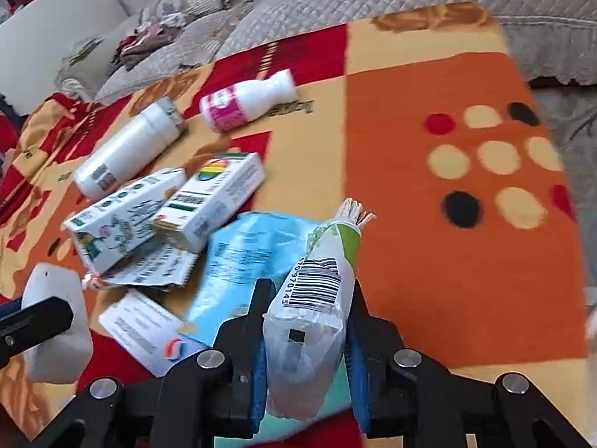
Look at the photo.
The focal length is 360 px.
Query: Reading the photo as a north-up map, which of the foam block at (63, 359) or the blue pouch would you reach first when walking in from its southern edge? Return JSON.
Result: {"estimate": "the foam block"}
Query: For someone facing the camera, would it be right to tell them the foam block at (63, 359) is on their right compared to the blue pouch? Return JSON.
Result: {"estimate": "yes"}
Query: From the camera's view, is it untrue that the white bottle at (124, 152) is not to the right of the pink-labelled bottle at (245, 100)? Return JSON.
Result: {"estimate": "no"}
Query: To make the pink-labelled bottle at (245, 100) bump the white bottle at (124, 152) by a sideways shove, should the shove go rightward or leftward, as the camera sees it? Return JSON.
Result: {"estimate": "leftward"}
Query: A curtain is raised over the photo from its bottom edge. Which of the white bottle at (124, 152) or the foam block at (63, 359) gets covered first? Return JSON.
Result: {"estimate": "the foam block"}
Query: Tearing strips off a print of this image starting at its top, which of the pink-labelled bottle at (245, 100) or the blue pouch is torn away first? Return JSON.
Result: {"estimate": "the pink-labelled bottle"}
